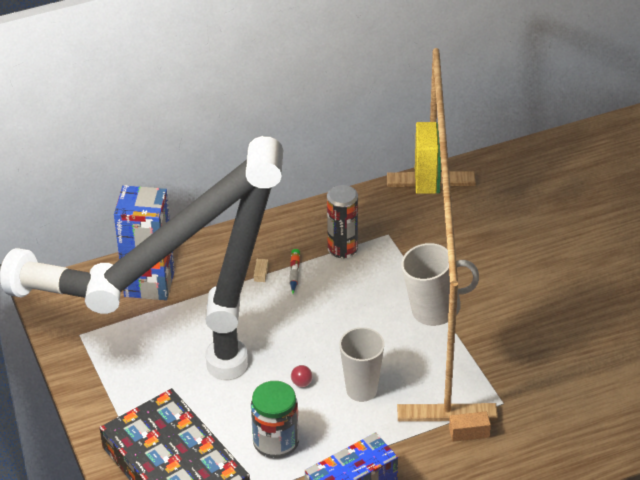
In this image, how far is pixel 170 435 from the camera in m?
2.90

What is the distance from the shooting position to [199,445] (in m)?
2.88

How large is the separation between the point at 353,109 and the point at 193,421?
0.82 metres

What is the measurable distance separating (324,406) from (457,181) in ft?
1.88

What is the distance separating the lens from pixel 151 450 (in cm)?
287.4

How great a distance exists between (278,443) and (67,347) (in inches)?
17.20

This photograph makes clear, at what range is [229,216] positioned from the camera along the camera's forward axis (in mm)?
3540

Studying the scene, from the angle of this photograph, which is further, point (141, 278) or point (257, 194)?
point (141, 278)

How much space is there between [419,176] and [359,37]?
0.40 meters

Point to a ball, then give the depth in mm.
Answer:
(301, 375), 3007 mm

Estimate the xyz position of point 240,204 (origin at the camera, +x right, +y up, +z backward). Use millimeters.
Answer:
(-120, 54, -2799)

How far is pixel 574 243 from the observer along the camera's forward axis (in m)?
3.27

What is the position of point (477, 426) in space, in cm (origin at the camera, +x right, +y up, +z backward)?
(24.9, -29.5, -293.0)

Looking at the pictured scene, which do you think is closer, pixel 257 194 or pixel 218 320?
pixel 257 194

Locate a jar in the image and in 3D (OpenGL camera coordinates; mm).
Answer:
[275, 419], at (-69, -277, -2859)

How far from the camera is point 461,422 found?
293.5 centimetres

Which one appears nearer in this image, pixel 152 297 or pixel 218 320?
pixel 218 320

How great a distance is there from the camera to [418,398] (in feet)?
9.88

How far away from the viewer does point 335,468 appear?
2819 mm
